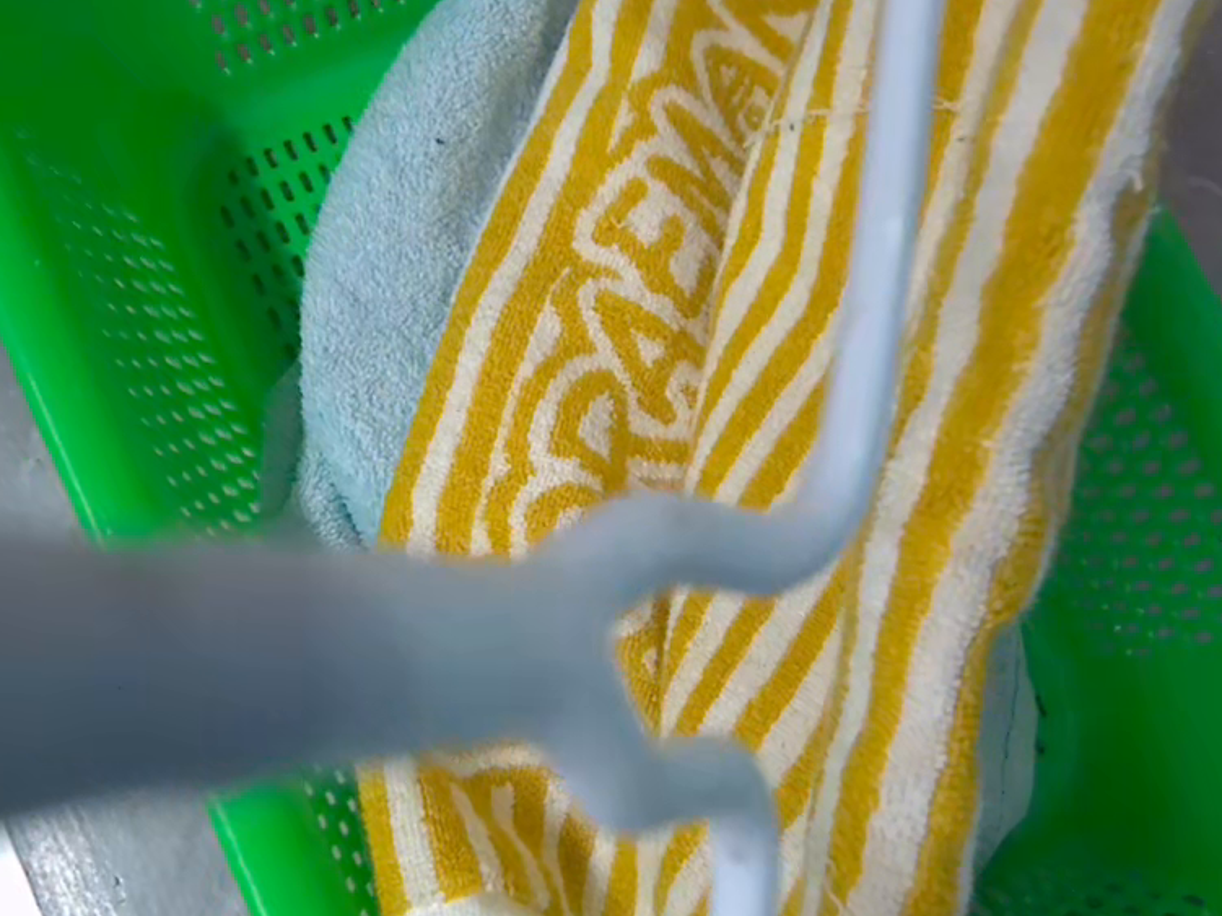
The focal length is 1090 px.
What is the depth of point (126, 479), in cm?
23.4
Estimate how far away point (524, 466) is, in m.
0.281
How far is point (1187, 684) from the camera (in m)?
0.319
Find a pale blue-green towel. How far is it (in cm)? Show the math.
Pixel: (445, 126)
Endpoints: (351, 134), (497, 195)
Size in pixels = sqrt((497 - 351)^2 + (195 - 134)^2) = 158 px
Actual size ≈ 4.2 cm
Depth = focal length * actual size / size in pixels = 1090 * 4.2 / 158 = 29.0 cm
